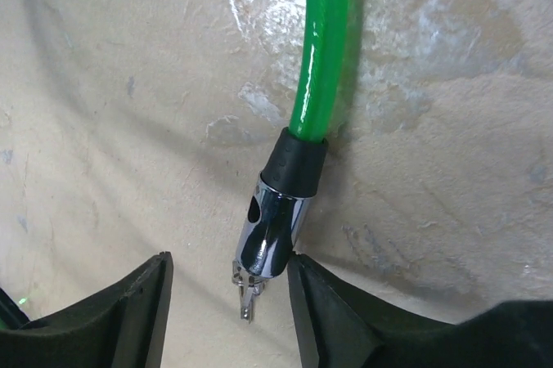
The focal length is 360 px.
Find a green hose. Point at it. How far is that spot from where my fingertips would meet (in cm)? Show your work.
Where the fingertips would meet: at (231, 247), depth: about 14.8 cm
Green hose: at (312, 100), depth: about 11.5 cm
Ahead = object depth - fingertip depth = 11.5 - 14.8 = -3.3 cm
Right of the fingertips: about 2.7 cm
Down from the fingertips: about -5.4 cm
Straight-line distance = sqrt(ahead^2 + right^2 + down^2) = sqrt((-3.3)^2 + 2.7^2 + (-5.4)^2) = 6.9 cm
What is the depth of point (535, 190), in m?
0.102
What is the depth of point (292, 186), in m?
0.122
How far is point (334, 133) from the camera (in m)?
0.131
